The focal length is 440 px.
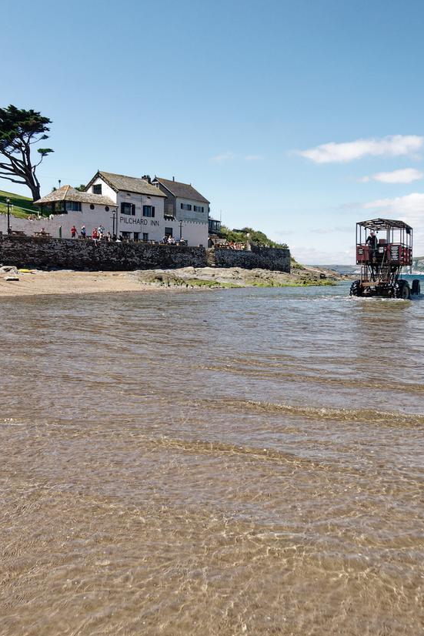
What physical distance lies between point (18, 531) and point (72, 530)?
15.4 inches

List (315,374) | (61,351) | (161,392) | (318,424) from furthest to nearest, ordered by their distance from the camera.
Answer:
(61,351) > (315,374) > (161,392) > (318,424)

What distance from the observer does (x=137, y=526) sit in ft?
11.1

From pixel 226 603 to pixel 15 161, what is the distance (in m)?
77.6

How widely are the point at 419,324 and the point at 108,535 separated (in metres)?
18.0

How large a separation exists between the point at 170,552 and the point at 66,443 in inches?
93.4

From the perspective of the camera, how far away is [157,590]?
273 cm

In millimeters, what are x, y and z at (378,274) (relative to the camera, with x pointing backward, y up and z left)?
(-37846, 3834, -14669)

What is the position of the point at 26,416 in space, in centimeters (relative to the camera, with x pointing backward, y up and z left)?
(-600, -131, 247)

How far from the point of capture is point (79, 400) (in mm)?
6762

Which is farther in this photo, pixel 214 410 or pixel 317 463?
pixel 214 410

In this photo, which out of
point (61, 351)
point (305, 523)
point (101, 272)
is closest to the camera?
point (305, 523)

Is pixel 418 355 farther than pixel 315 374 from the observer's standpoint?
Yes

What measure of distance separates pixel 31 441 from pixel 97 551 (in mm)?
2333

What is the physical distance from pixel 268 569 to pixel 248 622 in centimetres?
47

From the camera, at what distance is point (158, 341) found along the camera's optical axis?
41.6ft

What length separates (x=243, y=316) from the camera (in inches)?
792

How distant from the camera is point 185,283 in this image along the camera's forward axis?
149ft

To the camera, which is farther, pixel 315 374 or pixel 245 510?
pixel 315 374

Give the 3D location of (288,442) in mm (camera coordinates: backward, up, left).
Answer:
(-5116, -1445, -899)

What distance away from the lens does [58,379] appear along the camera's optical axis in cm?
800

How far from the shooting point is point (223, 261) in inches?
2580

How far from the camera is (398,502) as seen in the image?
3.73 meters
